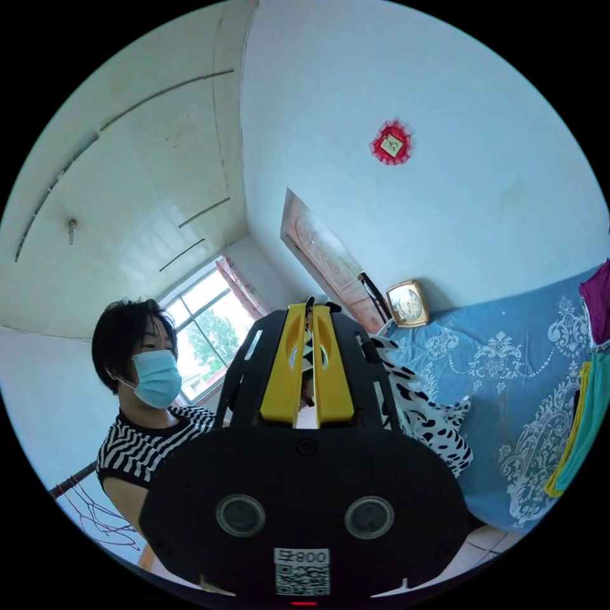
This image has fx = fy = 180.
> 2 ft: is pixel (299,204) farther than that from the camera? Answer in JSON.
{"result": true}
> How much farther into the scene does pixel (298,247) lie than pixel (333,390) (feet)? No need to be exact. Answer in JSON.
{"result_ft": 8}
> Tell me by how much pixel (230,271) is farther from the camera than pixel (323,220). Give it in feet. No need to be exact. Answer in JSON.
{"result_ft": 5}
> I'd like the distance from the camera to pixel (292,208). Give it in feet. No need to be exact. Answer in JSON.
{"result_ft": 6}
> How far is pixel (230,293) from me, looking through this camera (feet)? No need to be exact. Answer in JSON.
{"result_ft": 11}
